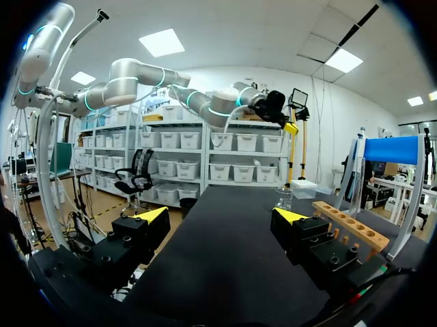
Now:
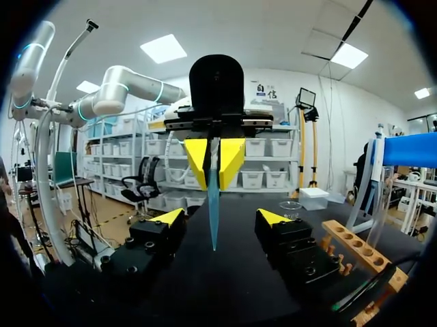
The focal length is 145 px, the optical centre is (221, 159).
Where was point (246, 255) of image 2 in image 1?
[251, 230]
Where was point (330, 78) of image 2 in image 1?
[323, 80]
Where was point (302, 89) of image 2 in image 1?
[295, 89]
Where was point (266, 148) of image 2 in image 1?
[257, 143]
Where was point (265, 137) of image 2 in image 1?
[256, 133]
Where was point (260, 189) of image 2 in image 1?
[250, 183]
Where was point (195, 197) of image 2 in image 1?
[187, 189]
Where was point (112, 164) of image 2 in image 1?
[104, 156]
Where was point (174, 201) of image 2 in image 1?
[166, 193]
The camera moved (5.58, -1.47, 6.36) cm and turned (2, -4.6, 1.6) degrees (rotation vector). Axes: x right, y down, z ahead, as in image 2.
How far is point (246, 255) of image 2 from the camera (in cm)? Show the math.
Match in image 1: (251, 230)
Lens distortion: too large to triangulate
Estimated depth ≈ 26.1 cm
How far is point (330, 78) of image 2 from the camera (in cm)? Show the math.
Match in image 1: (323, 80)
Lens distortion: too large to triangulate
Estimated depth ≈ 201.5 cm
